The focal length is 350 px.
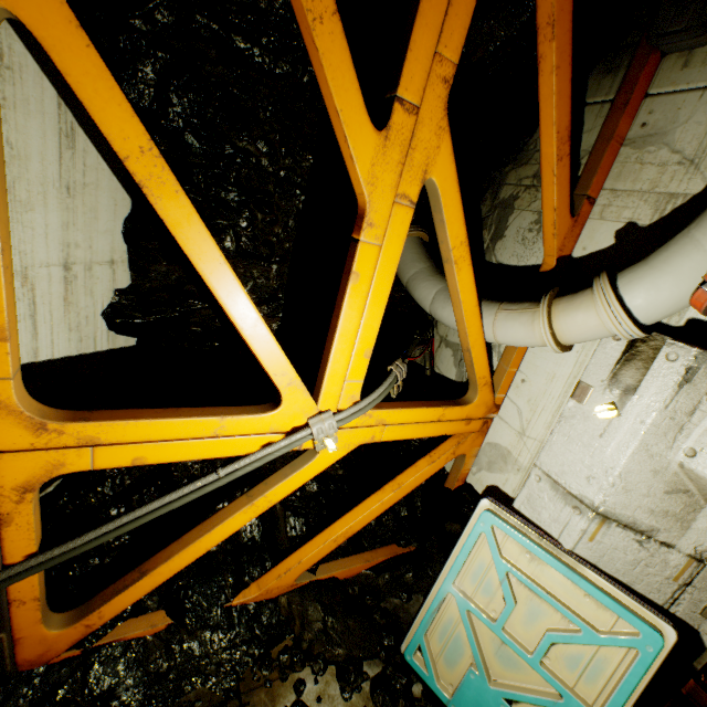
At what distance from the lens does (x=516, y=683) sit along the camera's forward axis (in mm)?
3219

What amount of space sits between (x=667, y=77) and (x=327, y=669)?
6.52 metres

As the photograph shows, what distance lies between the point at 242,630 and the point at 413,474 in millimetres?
2448

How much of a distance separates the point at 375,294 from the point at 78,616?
3.70 meters

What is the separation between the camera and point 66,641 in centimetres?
299

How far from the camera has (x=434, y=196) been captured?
9.29 feet

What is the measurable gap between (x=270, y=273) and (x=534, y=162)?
3.41 m

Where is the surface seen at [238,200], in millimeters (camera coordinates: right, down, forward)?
(-1184, -1569, 3625)

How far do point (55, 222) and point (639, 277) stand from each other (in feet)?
15.0

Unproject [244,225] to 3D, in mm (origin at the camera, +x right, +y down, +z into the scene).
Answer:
(-1147, -1345, 3727)

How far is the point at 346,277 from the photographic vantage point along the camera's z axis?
279 centimetres

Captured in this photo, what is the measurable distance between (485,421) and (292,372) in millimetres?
2771

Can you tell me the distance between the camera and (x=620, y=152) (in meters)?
3.45

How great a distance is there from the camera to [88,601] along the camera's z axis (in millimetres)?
3084

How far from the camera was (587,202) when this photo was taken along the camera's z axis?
3.57 meters

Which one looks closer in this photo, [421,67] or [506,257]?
[421,67]

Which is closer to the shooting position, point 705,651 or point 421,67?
point 421,67

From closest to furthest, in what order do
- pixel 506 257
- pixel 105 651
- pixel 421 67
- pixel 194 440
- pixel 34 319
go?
pixel 421 67
pixel 194 440
pixel 34 319
pixel 105 651
pixel 506 257

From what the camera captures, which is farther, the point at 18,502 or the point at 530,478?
the point at 530,478

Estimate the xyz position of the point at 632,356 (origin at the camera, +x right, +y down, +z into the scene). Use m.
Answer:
(2.38, 0.02, 3.02)

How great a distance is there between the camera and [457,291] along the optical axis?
331 cm

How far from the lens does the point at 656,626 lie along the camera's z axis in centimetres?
274

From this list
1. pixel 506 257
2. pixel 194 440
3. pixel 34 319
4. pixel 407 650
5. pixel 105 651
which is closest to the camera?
pixel 194 440
